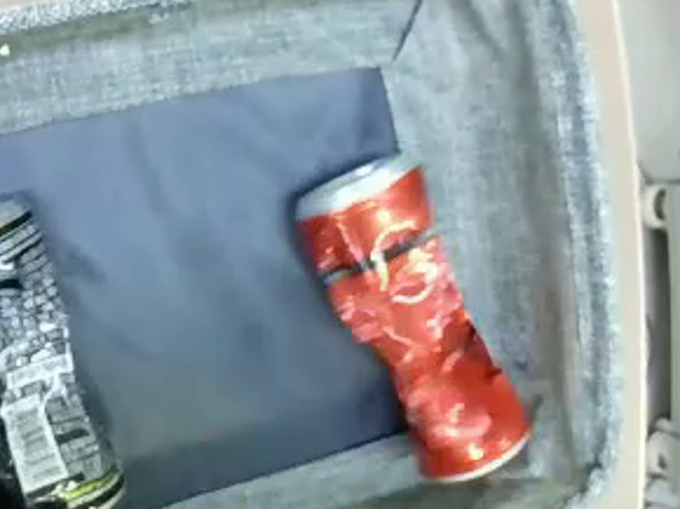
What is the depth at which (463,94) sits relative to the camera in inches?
14.24

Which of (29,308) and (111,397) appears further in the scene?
(111,397)

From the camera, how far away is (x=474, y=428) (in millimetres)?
323

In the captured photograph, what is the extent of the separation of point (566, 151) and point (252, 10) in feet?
0.43

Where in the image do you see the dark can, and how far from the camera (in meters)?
(10, 371), 0.264 meters

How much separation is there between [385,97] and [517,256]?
0.09 meters

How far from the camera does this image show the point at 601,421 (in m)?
0.34

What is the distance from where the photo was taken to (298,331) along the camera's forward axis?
1.149 ft

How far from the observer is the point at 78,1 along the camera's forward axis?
0.727ft

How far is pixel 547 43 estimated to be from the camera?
1.025 feet

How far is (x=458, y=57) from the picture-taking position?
0.36 m

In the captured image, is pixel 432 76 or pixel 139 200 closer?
pixel 139 200

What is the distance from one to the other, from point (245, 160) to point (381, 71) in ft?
0.23

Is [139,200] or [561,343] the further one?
[561,343]

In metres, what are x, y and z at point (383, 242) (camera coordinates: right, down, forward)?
(0.016, -0.004, 0.311)

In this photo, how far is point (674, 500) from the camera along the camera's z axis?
5.852 feet

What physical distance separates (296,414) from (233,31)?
0.16 meters

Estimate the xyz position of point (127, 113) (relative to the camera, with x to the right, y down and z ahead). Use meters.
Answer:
(-0.078, -0.054, 0.312)
